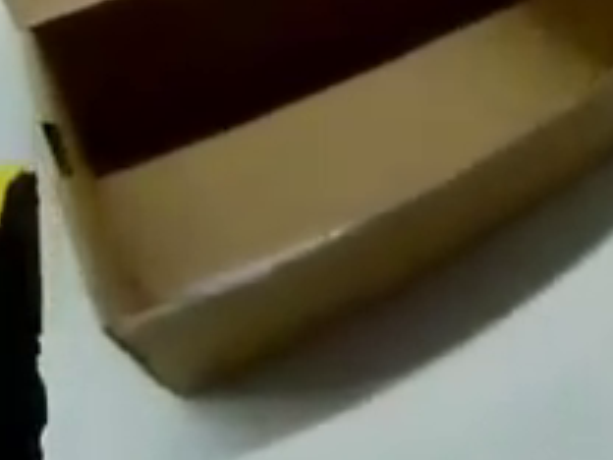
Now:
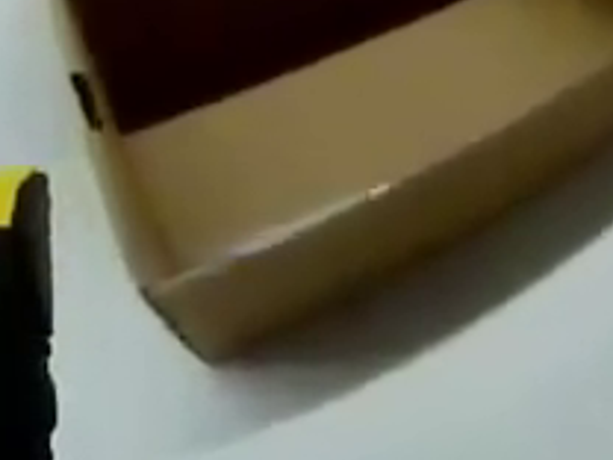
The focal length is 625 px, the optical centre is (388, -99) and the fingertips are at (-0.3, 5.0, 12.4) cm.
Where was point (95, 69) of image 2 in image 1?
[68, 117]
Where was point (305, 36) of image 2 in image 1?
[278, 79]
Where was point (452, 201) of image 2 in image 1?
[417, 239]
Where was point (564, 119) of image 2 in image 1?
[532, 157]
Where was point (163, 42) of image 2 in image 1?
[137, 88]
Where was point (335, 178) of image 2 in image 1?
[303, 217]
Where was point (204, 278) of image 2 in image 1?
[171, 316]
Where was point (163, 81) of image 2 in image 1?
[137, 126]
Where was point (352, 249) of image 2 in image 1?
[317, 286]
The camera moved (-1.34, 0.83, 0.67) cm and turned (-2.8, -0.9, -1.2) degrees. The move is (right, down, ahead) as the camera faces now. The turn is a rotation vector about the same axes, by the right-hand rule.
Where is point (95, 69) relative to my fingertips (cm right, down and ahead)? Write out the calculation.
In image 1: (68, 117)
Lens distortion: too large to triangulate
Estimated depth ≈ 25.7 cm
Right of the camera ≈ -13.5 cm
Down from the camera ≈ 7.7 cm
From the fingertips = (right, down, depth) − fingertips = (-13.5, 7.7, 25.7) − (-0.3, 5.0, 12.4) = (-13.2, 2.7, 13.3) cm
If I closed now, would that point be between the fingertips? no
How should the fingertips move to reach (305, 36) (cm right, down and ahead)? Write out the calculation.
In image 1: (278, 79)
Lens distortion: too large to triangulate
Estimated depth ≈ 33.2 cm
Right of the camera ≈ -4.6 cm
Down from the camera ≈ 7.4 cm
From the fingertips = (right, down, depth) − fingertips = (-4.6, 7.4, 33.2) − (-0.3, 5.0, 12.4) = (-4.3, 2.4, 20.8) cm
If I closed now, would that point be between the fingertips? no
